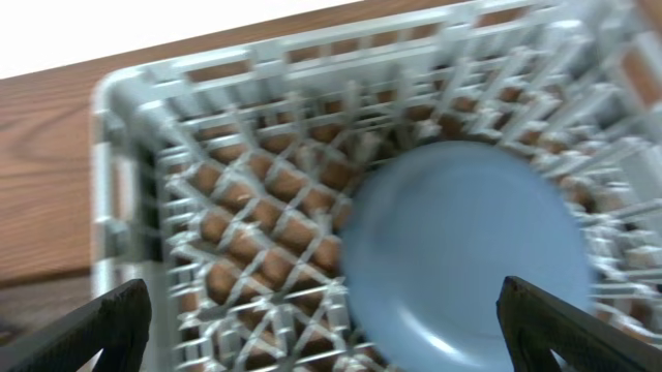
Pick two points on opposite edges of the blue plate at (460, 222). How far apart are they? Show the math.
True span ≈ 17.5 cm
Opposite edges: (342, 256), (587, 256)
Span in pixels = 587 − 342 = 245 px
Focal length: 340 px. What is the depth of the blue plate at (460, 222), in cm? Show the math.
Depth = focal length × true span ÷ span in pixels = 340 × 17.5 ÷ 245 = 24.3 cm
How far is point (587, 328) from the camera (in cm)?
6.5
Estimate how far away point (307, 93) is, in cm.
36.3
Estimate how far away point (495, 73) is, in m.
0.343
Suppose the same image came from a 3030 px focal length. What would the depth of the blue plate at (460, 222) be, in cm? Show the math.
Depth = focal length × true span ÷ span in pixels = 3030 × 17.5 ÷ 245 = 216.4 cm
